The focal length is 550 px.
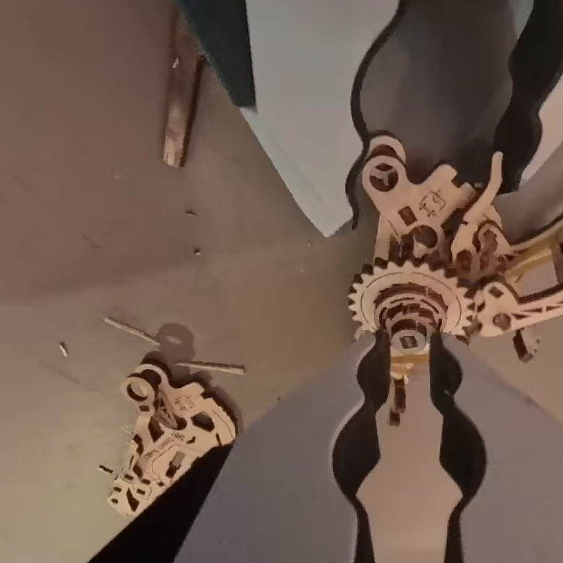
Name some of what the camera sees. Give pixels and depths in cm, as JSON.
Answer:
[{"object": "table", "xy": [3, 18], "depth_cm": 19.5}]

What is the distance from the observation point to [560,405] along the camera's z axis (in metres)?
0.201

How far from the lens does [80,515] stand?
28.9cm

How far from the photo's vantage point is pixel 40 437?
269 millimetres

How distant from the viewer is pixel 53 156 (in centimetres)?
20.9
